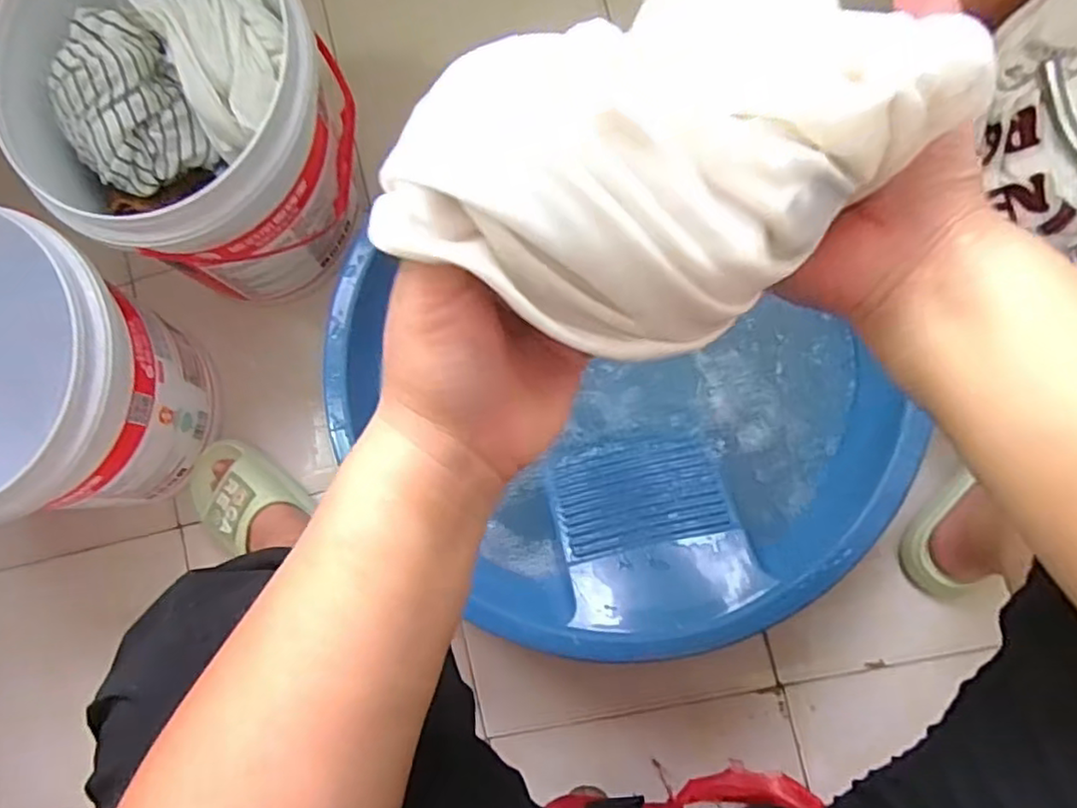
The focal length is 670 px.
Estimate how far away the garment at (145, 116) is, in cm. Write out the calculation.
Endpoints: (76, 10), (165, 190)
Physical size ≈ 17.2 cm
Apparent size = √((165 − 76)² + (190 − 10)²) = 201 px
Distance = focal length × physical size ÷ apparent size = 670 × 17.2 ÷ 201 = 57.3 cm
